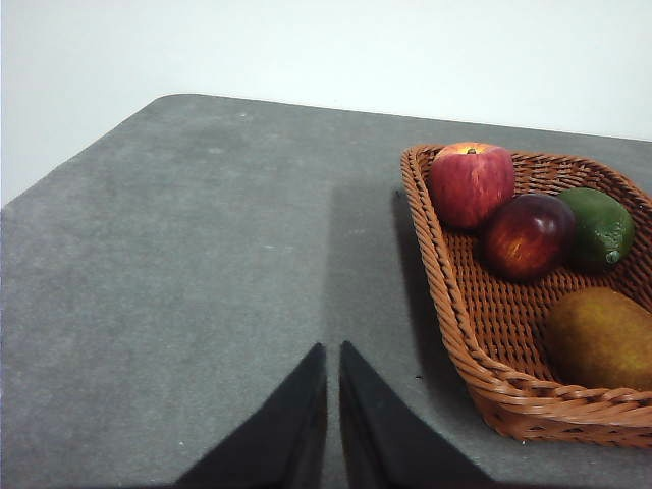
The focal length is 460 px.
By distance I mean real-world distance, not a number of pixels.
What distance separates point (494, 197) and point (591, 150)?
0.386 metres

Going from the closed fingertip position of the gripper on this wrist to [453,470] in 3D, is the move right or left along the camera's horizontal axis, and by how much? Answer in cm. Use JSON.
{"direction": "right", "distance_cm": 1.7}

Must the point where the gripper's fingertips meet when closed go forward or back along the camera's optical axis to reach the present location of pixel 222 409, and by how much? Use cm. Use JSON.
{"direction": "forward", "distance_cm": 11.9}

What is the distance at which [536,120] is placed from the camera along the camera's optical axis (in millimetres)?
717

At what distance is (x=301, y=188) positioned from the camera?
1.544 feet

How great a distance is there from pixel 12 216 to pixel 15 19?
433mm

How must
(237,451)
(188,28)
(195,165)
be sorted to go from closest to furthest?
(237,451) → (195,165) → (188,28)

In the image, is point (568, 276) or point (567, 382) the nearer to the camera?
point (567, 382)

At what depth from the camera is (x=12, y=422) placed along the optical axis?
22.4cm

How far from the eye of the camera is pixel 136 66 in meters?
0.680

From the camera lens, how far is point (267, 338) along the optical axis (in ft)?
0.945

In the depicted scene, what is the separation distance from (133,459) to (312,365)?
0.156 m

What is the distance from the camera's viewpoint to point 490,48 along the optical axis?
65.9 centimetres

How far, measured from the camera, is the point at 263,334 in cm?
29.1

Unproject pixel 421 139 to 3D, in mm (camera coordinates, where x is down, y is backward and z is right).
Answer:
(-145, -634, 120)

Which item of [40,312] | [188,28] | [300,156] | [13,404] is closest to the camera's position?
[13,404]

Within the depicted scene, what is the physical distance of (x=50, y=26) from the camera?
2.128 feet

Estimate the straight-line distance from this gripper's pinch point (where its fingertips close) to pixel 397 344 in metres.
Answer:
0.178

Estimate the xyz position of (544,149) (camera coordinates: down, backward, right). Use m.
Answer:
(-0.132, -0.642, 0.291)

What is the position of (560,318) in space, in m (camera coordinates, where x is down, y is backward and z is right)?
(0.042, -0.267, 0.131)

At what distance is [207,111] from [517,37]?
446mm

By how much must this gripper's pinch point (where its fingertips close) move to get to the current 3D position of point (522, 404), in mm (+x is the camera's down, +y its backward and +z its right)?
(37, -70, 77)

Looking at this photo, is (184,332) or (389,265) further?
(389,265)

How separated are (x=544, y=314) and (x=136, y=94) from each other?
64.6cm

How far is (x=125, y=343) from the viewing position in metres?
0.274

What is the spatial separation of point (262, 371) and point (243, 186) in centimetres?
24.0
